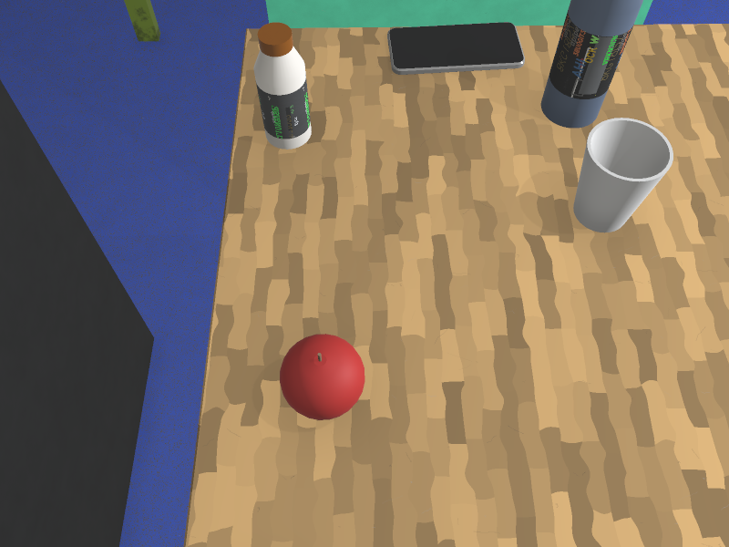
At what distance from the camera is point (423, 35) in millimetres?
767

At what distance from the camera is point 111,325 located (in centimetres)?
123.4

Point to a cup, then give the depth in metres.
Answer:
[623,157], 0.618 metres

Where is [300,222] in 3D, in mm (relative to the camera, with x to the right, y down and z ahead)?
(-60, -48, 641)

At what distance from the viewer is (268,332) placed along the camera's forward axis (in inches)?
22.84

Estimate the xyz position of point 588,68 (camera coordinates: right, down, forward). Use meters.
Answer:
(0.209, -0.191, 0.637)

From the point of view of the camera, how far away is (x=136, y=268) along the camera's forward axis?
5.184 feet

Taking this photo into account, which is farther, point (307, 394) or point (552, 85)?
point (552, 85)

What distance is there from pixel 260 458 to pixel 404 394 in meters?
0.124

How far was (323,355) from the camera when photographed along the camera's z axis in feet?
1.649

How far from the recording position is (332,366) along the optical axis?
499 millimetres

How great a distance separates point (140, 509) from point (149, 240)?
2.054ft

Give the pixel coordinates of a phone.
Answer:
(455, 48)

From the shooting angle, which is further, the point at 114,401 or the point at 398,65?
the point at 114,401

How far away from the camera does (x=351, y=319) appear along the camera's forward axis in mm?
586

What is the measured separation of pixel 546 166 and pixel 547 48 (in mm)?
174

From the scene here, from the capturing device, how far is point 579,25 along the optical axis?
24.00 inches

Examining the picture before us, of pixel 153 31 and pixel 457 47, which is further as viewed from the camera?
pixel 153 31

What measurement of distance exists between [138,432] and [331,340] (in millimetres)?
998

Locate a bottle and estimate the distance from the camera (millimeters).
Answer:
(282,87), 620 millimeters
